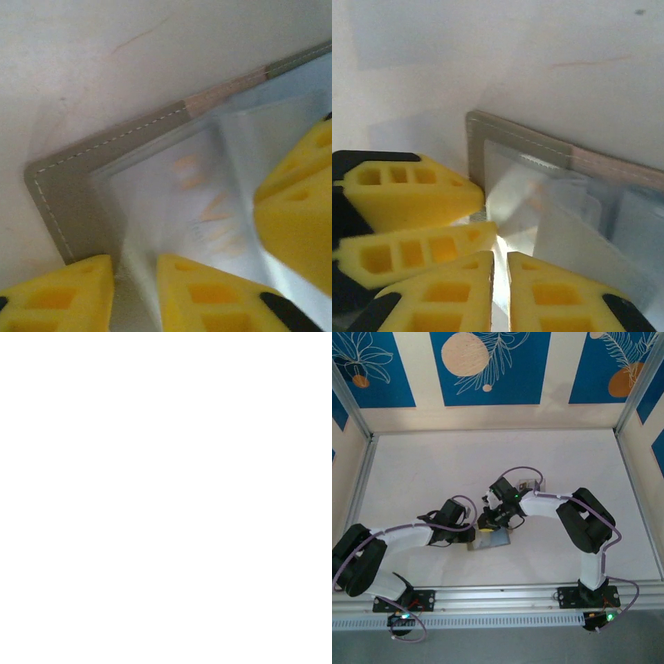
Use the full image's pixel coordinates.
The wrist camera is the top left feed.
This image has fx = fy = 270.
| the card holder near [69, 201] lateral side | Left. |
